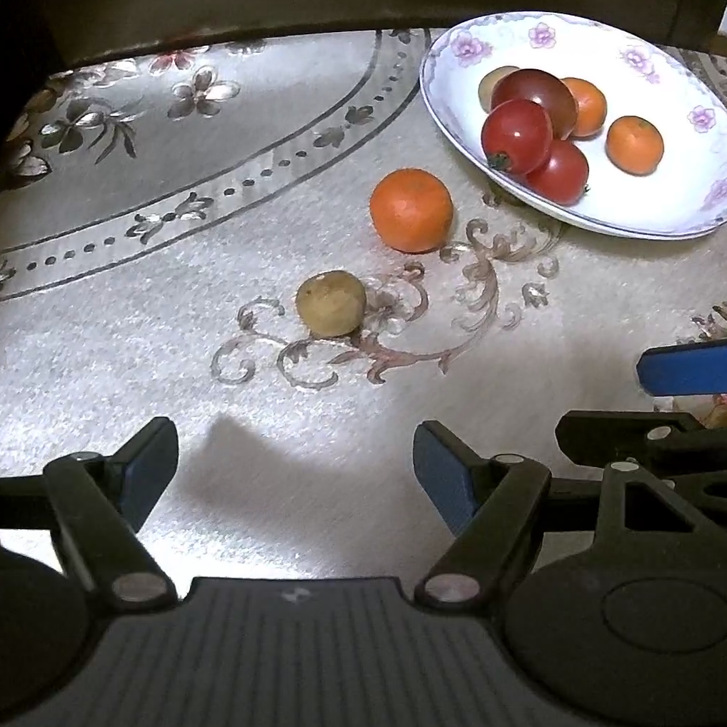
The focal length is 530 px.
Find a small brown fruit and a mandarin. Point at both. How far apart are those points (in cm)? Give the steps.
Small brown fruit: pixel (331, 303), depth ≈ 18.6 cm
Mandarin: pixel (410, 211), depth ≈ 20.3 cm
Offset across the image ≈ 4.9 cm
Depth offset = 20.3 − 18.6 = 1.7 cm
Distance = √(offset across the image² + depth offset²) = √(4.9² + 1.7²) = 5.2 cm
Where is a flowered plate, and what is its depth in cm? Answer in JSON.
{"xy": [669, 196], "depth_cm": 21.2}
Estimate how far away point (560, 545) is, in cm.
14.3
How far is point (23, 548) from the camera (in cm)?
15.5
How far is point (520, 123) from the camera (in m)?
0.186
